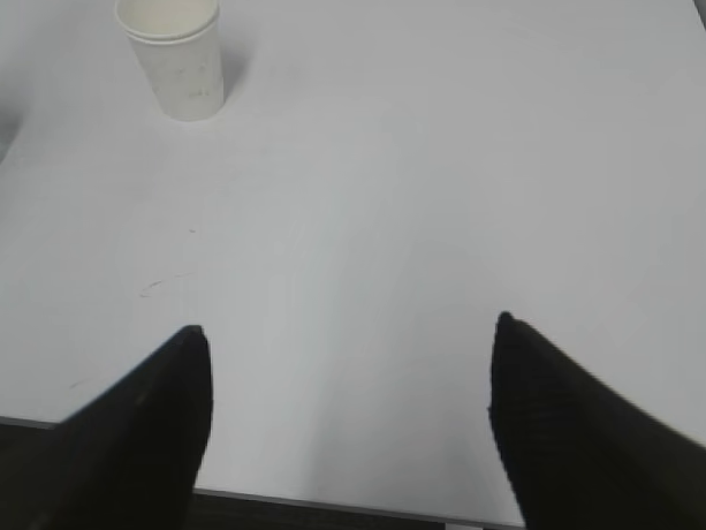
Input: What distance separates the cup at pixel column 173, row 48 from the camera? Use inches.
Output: 15.2 inches.
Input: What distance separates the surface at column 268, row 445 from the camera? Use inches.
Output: 12.8 inches.
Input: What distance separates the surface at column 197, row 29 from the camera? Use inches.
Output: 15.2 inches.
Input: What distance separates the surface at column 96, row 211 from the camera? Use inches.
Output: 16.1 inches.
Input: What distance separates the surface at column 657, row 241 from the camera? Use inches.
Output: 15.9 inches.
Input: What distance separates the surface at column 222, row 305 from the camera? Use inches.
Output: 14.6 inches.
